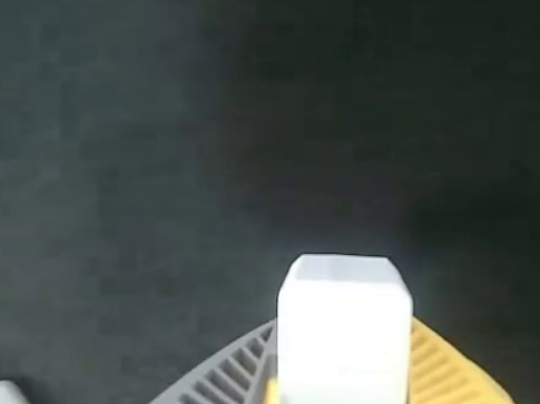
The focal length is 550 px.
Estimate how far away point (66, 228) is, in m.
0.152
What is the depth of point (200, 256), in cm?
15.0
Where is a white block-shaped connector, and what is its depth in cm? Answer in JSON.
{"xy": [346, 305], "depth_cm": 10.1}
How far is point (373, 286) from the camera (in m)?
0.102
